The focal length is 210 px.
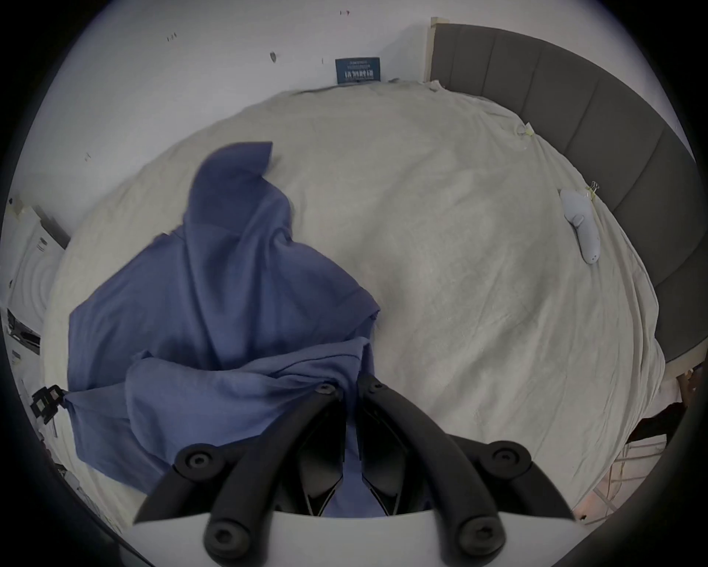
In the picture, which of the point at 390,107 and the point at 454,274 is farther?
the point at 390,107

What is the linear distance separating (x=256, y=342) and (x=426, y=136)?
1.142ft

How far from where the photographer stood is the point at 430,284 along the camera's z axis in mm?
160

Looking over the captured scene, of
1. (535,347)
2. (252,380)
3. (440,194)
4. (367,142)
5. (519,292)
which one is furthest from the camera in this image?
(367,142)

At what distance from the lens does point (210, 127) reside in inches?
17.60

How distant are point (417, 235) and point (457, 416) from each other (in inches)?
5.95

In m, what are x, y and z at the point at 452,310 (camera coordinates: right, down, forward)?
(0.076, 0.021, 0.151)

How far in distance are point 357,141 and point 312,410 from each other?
0.32 m

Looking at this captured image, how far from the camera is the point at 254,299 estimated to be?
0.15 metres

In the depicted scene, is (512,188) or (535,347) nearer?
(535,347)

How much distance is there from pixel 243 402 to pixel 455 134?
1.419ft

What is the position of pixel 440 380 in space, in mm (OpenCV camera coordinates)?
(62, 69, 131)

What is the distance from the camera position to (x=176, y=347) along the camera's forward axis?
13.6cm

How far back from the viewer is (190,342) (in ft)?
0.45

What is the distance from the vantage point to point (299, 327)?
0.467 feet

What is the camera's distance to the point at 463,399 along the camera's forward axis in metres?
0.12

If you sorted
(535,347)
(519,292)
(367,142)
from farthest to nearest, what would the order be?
(367,142) → (519,292) → (535,347)

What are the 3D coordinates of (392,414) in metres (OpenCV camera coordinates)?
(0.014, 0.048, 0.067)

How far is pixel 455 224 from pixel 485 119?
1.170ft

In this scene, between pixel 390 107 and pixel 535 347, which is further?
pixel 390 107

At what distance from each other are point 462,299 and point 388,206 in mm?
111

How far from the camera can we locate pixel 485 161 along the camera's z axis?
0.752 ft

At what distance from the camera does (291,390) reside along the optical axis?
115mm
